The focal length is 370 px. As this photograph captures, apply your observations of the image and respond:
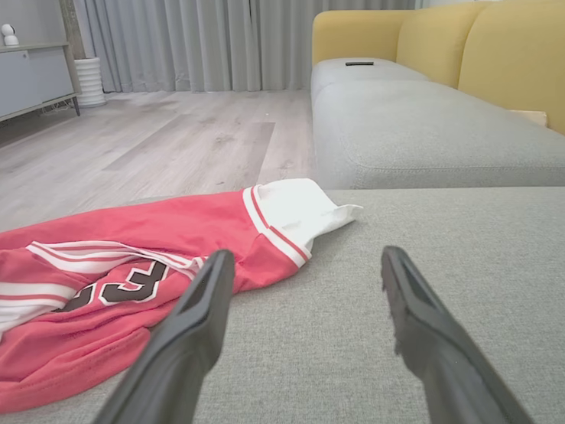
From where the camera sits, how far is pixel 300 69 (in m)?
3.781

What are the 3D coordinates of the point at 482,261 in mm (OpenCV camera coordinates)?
(180, 44, 324)

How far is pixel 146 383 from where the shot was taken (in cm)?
6.5

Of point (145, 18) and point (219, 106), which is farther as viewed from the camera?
point (145, 18)

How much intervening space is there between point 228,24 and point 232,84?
545 mm

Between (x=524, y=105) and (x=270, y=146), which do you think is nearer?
(x=524, y=105)

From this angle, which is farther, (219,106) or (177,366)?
(219,106)

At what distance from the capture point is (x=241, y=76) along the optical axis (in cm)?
383.8

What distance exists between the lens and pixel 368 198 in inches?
18.51

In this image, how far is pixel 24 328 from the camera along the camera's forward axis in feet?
0.837

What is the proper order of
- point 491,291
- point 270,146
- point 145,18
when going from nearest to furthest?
point 491,291, point 270,146, point 145,18

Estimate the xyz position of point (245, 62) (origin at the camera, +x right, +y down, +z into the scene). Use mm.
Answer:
(-365, -1481, 3773)

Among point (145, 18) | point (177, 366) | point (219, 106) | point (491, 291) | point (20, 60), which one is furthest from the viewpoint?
point (145, 18)

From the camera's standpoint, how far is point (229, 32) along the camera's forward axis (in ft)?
12.029

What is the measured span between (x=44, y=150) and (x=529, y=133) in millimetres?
2299

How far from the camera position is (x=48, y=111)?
313.2 cm

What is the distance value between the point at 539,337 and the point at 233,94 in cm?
367.8

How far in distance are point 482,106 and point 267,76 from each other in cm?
305.4

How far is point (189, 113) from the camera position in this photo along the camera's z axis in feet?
9.483

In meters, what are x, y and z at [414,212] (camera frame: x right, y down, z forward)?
(0.153, 0.000, 0.425)

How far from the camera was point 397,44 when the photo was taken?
2.739 m

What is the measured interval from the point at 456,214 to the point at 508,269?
4.32 inches

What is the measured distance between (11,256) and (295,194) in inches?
10.10
